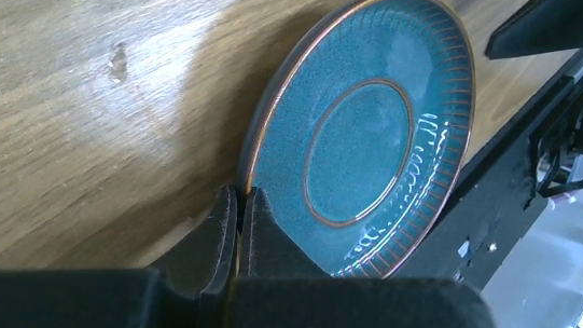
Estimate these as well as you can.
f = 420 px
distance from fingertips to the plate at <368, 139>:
2.9 inches.
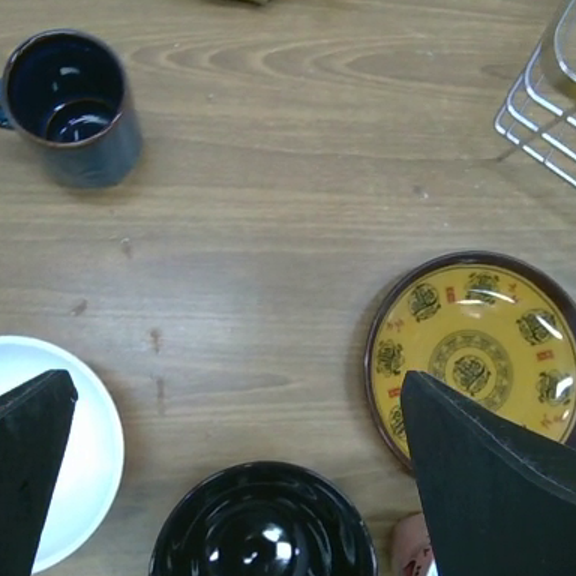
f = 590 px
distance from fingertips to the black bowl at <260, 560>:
8.6 inches.
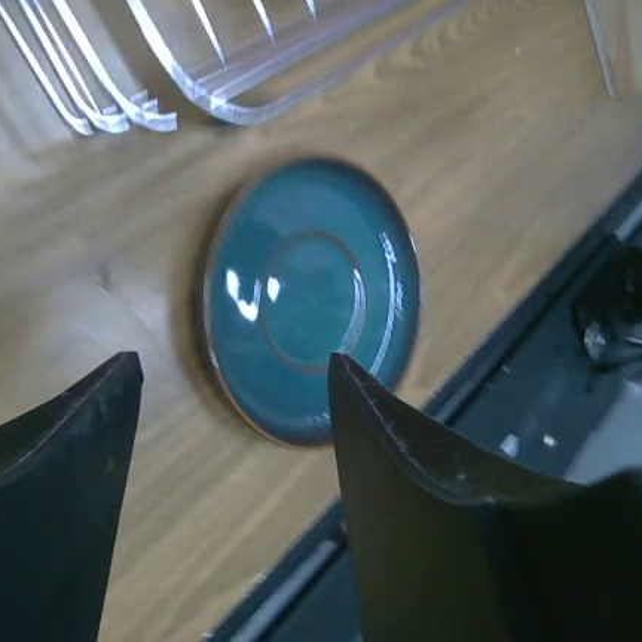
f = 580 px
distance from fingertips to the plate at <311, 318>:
5.5 inches.
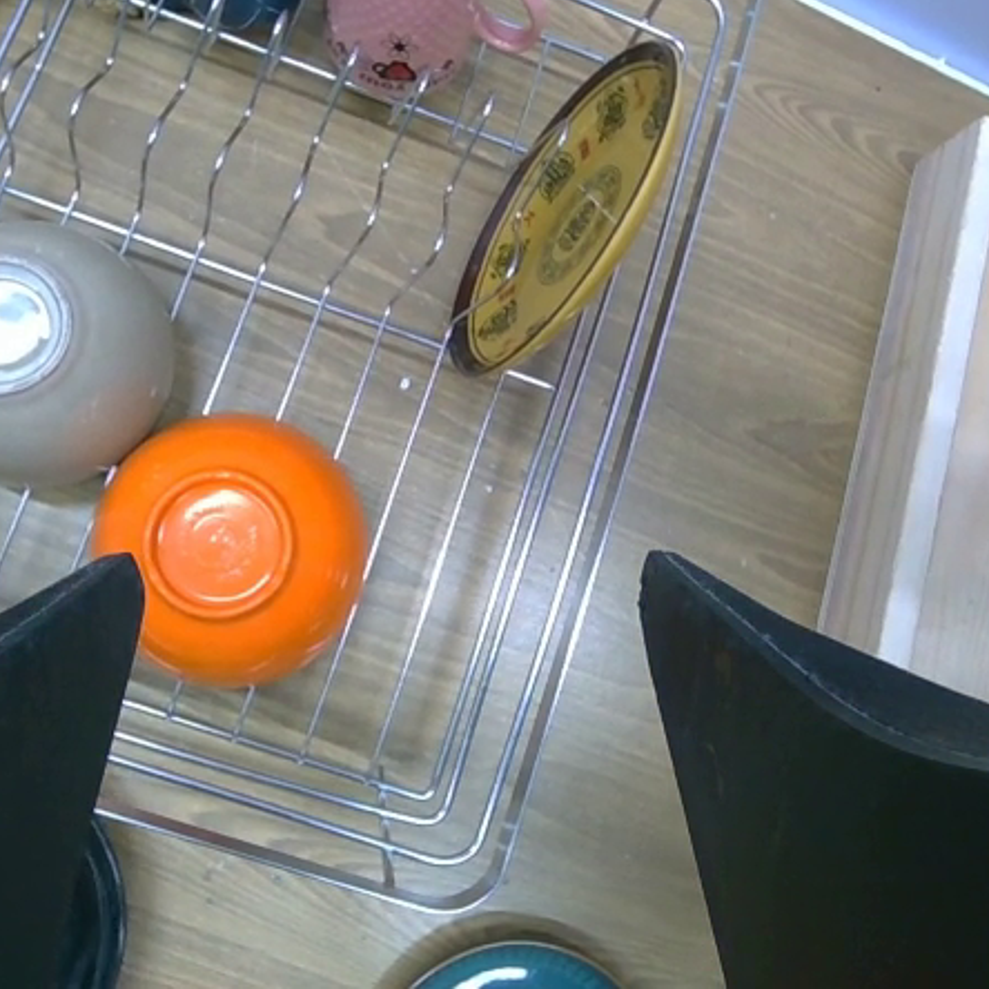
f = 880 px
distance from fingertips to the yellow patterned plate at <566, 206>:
9.0 inches.
